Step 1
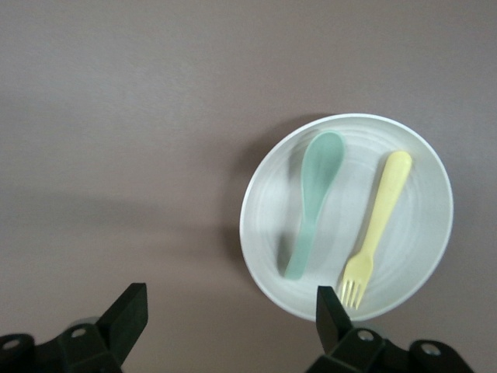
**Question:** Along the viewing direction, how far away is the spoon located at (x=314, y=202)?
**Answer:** 10.9 inches

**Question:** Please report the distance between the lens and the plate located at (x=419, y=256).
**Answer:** 11.8 inches

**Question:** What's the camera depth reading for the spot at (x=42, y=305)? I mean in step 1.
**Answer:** 11.6 inches

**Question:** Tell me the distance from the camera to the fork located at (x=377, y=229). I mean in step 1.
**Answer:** 11.5 inches

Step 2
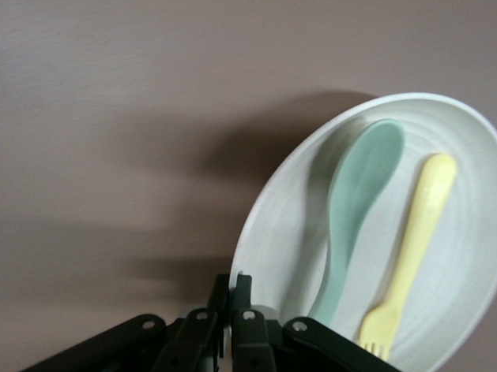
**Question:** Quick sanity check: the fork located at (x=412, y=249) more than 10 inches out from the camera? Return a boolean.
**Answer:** false

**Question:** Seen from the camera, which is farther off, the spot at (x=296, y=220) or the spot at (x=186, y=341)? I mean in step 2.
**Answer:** the spot at (x=296, y=220)

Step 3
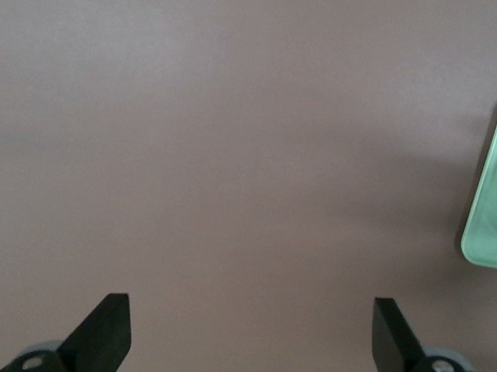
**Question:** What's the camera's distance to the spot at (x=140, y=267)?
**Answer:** 25.0 inches

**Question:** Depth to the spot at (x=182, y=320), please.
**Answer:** 25.7 inches

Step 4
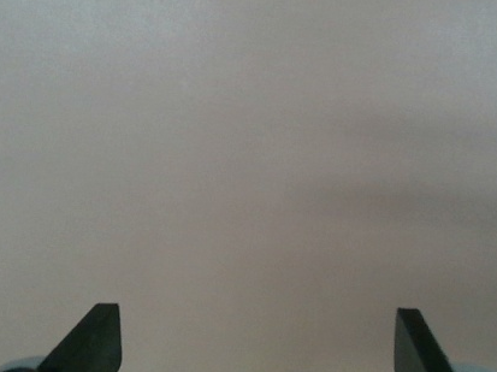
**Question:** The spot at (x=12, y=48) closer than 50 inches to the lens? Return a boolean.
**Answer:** true

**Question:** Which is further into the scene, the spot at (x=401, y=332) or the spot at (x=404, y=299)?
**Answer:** the spot at (x=404, y=299)

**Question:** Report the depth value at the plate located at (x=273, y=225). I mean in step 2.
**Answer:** 6.0 inches

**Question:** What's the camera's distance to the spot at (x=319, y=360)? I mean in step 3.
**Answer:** 26.2 inches

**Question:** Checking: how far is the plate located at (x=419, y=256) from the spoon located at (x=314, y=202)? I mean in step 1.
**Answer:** 5.0 inches

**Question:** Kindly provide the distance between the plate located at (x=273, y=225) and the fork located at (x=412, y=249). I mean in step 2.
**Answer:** 3.6 inches

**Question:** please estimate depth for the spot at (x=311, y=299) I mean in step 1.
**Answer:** 12.1 inches

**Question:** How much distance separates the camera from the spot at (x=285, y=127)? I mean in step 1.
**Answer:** 11.0 inches

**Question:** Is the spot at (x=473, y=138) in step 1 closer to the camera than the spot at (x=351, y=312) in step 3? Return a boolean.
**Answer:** true

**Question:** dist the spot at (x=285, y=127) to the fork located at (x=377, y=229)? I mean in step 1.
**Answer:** 5.2 inches

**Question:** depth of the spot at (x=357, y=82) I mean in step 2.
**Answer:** 6.8 inches

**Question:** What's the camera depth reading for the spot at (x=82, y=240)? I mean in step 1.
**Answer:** 11.2 inches

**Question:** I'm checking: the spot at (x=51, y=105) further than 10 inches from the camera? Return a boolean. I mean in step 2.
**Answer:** false

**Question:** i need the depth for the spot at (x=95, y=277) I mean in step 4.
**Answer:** 26.0 inches

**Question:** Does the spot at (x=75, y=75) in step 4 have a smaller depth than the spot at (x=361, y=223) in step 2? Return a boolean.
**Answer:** false

